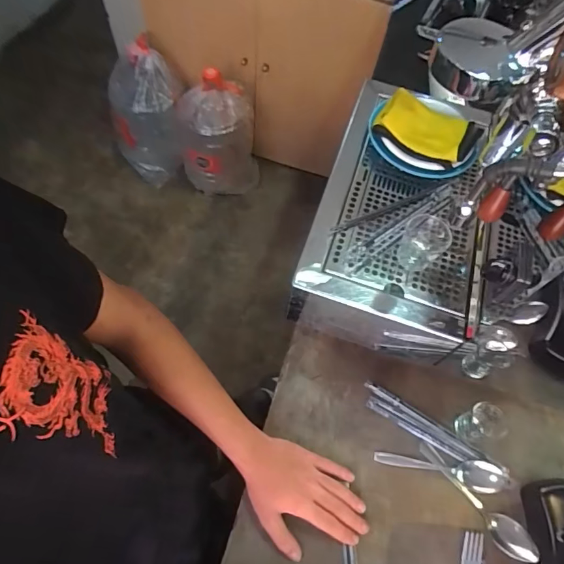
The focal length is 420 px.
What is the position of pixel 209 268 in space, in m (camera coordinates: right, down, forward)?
(-0.290, -0.053, 1.675)

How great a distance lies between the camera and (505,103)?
1.409 ft

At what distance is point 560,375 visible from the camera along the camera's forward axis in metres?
0.613

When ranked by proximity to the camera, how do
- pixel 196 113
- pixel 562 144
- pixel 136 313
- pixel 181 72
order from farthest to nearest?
pixel 181 72, pixel 196 113, pixel 136 313, pixel 562 144

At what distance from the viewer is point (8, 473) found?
23.0 centimetres

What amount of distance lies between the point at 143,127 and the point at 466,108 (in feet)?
4.299

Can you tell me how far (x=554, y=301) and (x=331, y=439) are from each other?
1.256 feet

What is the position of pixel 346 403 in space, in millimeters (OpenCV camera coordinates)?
(91, 171, 593)

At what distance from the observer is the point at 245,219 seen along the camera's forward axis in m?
1.773

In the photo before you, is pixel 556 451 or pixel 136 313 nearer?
pixel 136 313

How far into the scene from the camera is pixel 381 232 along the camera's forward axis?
0.538 meters

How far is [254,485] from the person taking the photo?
505 mm

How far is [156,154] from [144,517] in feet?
5.490

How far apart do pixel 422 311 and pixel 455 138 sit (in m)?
0.246

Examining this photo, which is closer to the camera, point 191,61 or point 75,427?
point 75,427

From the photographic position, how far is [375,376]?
609 millimetres

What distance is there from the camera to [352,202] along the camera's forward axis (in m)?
0.572

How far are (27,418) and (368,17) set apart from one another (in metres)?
1.433

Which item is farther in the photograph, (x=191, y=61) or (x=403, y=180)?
(x=191, y=61)

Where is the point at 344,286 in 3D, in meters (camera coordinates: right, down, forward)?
(0.075, 0.006, 0.501)

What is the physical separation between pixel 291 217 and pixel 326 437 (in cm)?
128.1

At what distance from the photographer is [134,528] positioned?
336 millimetres

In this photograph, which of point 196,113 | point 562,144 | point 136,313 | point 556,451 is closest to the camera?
point 562,144
